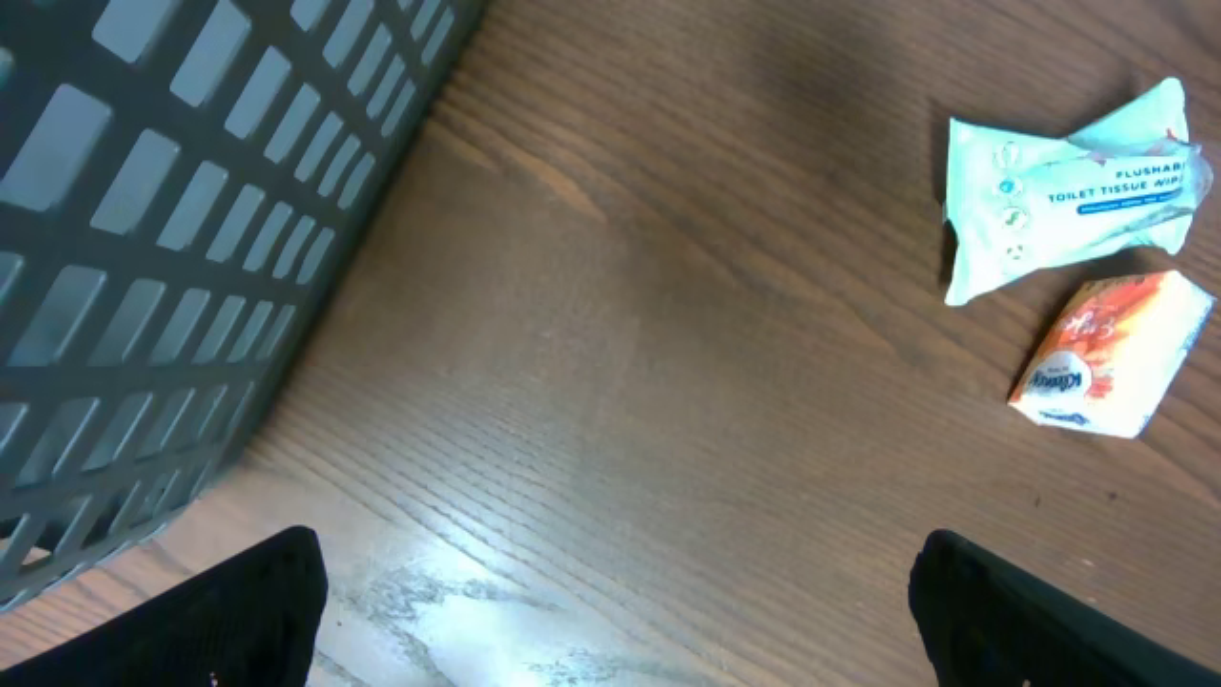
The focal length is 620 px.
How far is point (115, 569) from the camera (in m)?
0.30
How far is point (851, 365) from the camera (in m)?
0.31
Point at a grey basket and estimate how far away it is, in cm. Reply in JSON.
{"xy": [210, 117], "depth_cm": 16.2}
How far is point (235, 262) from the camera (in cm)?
20.9
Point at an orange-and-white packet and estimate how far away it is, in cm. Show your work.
Location: (1126, 333)
Edges: (1068, 426), (1161, 272)
Size in the image = sqrt((1161 - 1068)**2 + (426 - 272)**2) = 180 px
Physical size ~ 7.6 cm
Depth = focal length * physical size / size in the image = 620 * 7.6 / 180 = 26.2 cm
